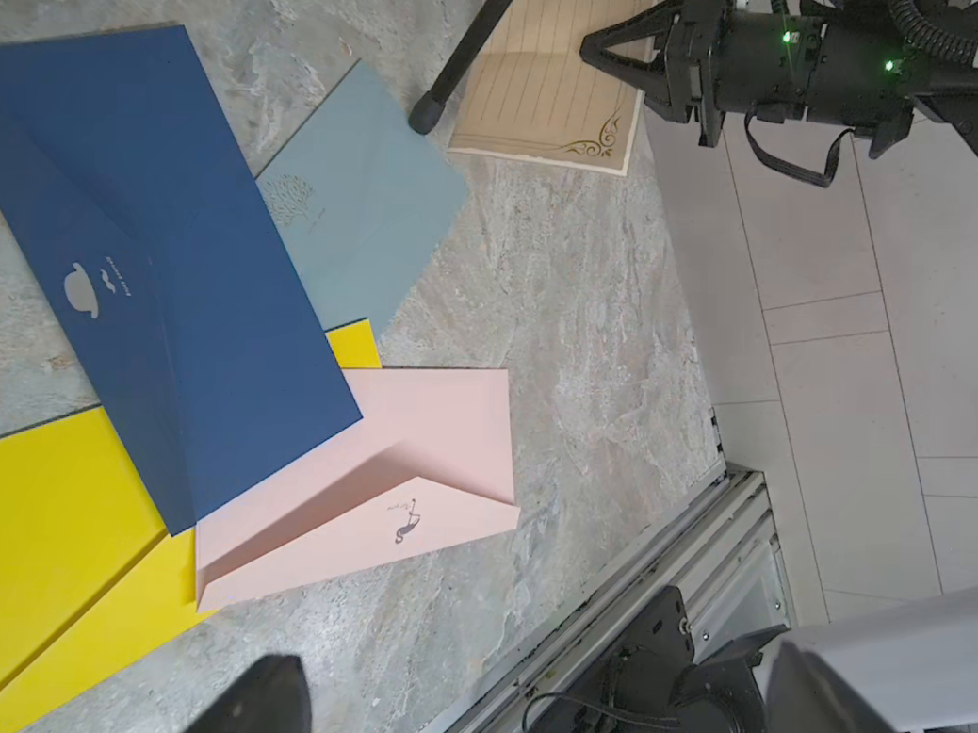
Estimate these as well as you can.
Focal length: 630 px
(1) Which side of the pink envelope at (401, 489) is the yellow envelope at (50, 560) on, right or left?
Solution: left
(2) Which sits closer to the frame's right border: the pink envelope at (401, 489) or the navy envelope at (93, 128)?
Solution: the pink envelope
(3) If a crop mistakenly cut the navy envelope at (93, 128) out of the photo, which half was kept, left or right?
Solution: right
